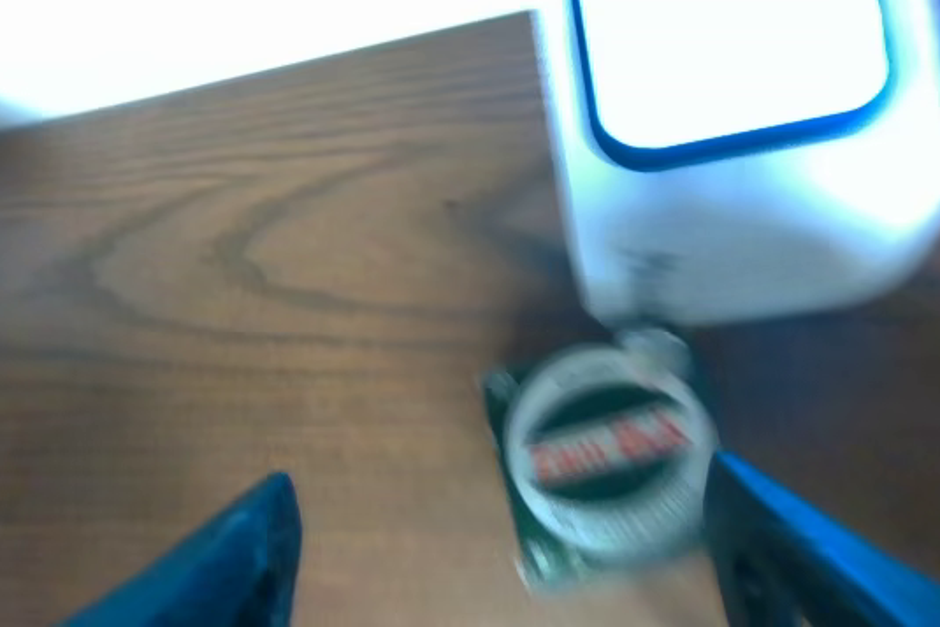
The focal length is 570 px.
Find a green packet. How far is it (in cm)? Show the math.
Location: (603, 431)
Opposite edges: (577, 346), (635, 569)
Span in the image = √((635 − 577)² + (569 − 346)²) = 230 px
Actual span ≈ 6.4 cm
Distance from the camera = focal length × actual span / span in the image = 570 × 6.4 / 230 = 15.9 cm
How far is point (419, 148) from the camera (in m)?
0.249
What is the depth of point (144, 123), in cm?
30.2
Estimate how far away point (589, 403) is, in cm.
16.8
